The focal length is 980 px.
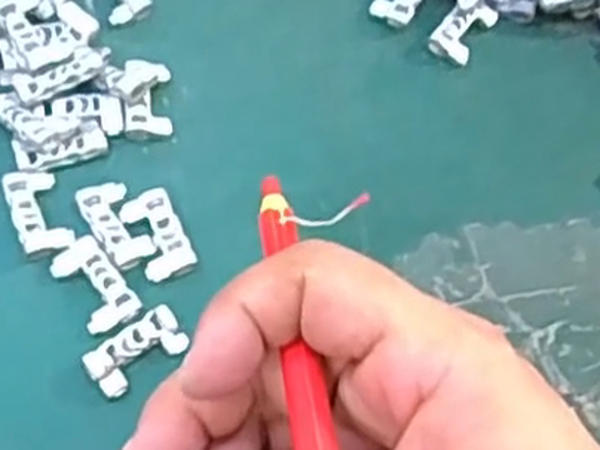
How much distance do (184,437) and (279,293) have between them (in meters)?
0.044

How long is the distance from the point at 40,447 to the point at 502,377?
0.142 m

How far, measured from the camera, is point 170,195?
321 millimetres

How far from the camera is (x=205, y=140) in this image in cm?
33.6

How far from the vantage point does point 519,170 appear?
0.347 m

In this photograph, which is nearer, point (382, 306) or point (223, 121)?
point (382, 306)

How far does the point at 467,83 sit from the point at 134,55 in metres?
0.121

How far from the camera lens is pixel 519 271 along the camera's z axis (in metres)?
0.327

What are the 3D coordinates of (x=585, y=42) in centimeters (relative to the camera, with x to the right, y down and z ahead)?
(10.8, -6.9, 37.9)

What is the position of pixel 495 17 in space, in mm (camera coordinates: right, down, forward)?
(74, -79, 377)

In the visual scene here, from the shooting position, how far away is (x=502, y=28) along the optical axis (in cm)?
37.8

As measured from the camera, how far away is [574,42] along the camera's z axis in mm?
379

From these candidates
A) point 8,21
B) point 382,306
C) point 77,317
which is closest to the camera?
point 382,306

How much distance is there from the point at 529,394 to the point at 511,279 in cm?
12.8

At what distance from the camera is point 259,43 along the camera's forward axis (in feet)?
1.186

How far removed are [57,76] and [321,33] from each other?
0.332ft

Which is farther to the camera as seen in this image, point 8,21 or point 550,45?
point 550,45

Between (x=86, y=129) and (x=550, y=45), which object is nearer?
(x=86, y=129)

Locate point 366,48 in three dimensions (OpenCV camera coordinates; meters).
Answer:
(0.024, -0.065, 0.364)

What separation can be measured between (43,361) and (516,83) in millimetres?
197

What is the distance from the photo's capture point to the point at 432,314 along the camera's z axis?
205 millimetres

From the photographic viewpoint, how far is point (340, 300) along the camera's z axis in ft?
0.665

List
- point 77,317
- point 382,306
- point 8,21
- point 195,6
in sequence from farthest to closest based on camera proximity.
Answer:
point 195,6
point 8,21
point 77,317
point 382,306
